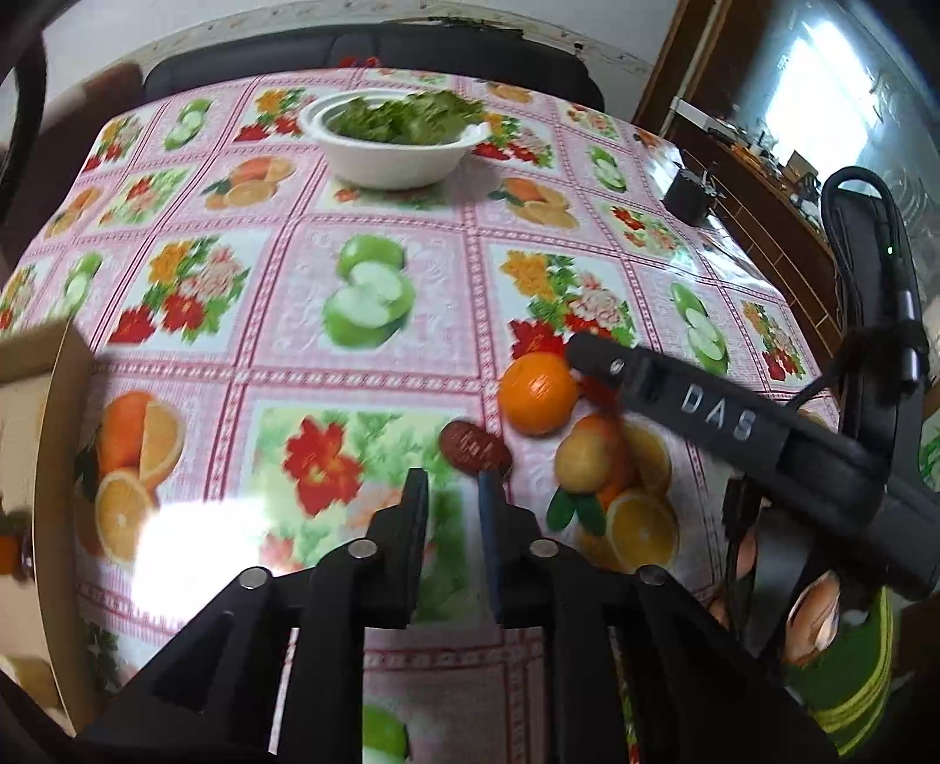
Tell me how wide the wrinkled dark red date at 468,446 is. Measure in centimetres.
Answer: 1.9 cm
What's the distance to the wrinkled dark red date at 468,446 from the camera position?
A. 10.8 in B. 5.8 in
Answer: B
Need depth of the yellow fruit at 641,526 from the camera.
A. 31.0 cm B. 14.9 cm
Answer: B
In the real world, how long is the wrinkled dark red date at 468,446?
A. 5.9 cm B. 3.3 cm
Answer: B
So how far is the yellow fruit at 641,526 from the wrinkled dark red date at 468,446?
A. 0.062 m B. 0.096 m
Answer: B
